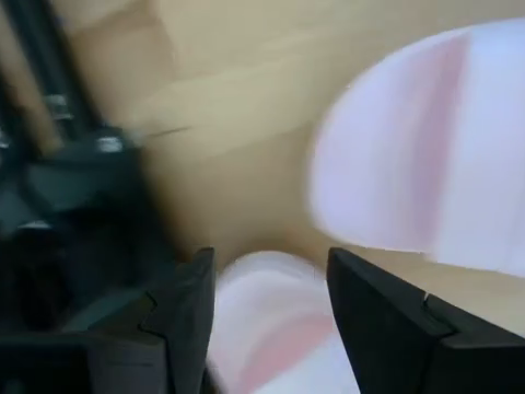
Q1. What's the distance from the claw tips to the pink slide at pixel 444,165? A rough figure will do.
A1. Approx. 4 inches

